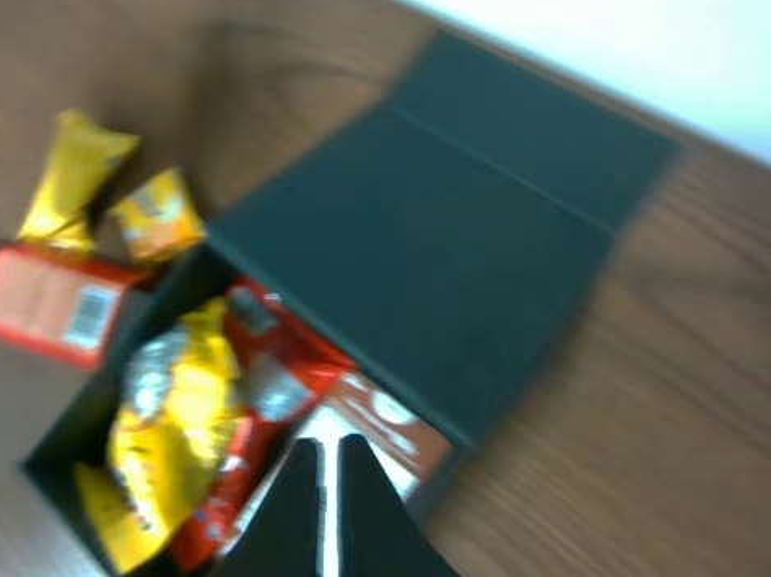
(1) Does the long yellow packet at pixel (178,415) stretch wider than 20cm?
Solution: no
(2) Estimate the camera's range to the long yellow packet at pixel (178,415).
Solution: I'd say 31.4cm.
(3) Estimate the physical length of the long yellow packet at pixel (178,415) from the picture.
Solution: Around 14.7cm, longest side.
